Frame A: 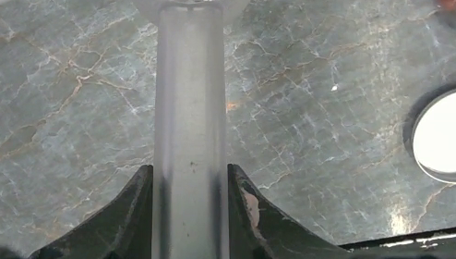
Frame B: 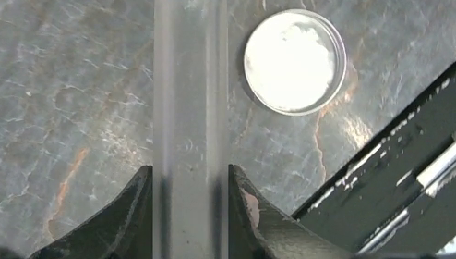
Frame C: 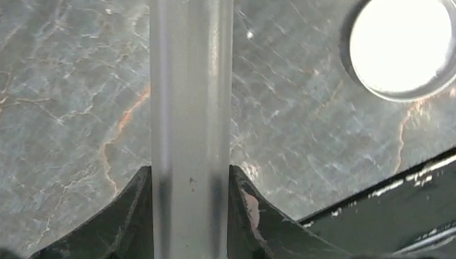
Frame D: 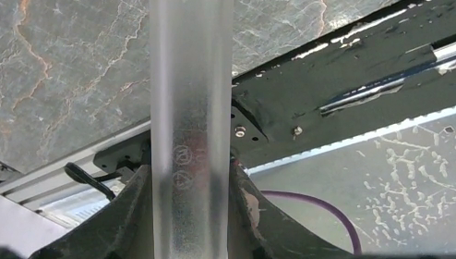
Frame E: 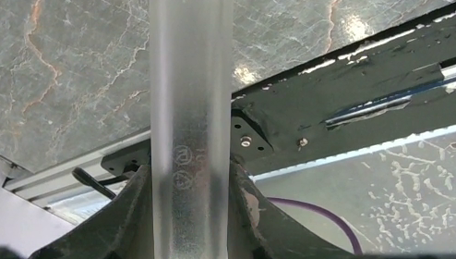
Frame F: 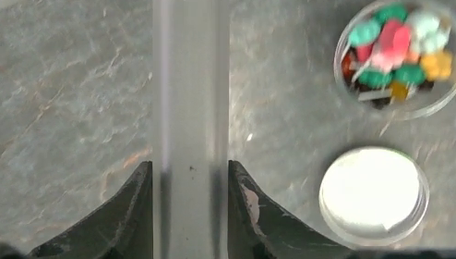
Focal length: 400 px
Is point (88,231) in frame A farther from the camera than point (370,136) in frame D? no
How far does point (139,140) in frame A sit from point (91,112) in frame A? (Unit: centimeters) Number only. 5.0
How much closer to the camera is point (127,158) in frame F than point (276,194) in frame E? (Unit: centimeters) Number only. 10.0
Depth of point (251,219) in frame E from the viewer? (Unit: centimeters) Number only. 9.3
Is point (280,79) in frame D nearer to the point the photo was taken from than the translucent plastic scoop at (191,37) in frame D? no
